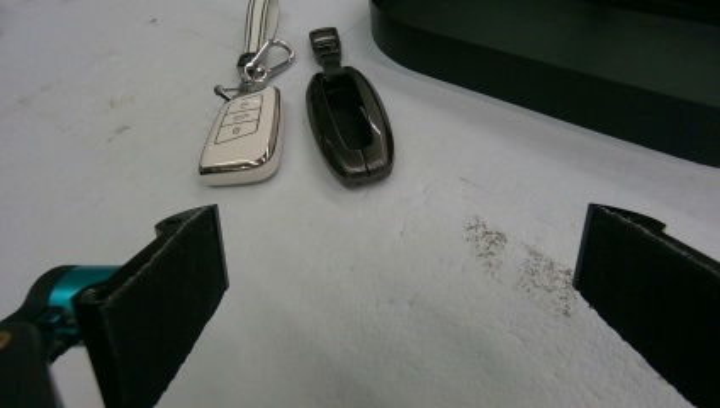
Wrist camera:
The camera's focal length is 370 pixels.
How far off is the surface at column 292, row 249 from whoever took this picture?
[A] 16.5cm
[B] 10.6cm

A

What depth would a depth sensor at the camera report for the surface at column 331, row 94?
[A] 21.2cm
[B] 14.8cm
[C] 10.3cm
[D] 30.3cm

A

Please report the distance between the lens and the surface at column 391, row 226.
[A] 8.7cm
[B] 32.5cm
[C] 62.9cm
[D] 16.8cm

D

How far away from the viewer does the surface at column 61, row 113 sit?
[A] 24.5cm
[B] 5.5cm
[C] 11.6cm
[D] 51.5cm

A

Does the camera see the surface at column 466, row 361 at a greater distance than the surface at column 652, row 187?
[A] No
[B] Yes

A

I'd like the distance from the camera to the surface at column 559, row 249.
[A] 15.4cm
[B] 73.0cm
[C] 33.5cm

A

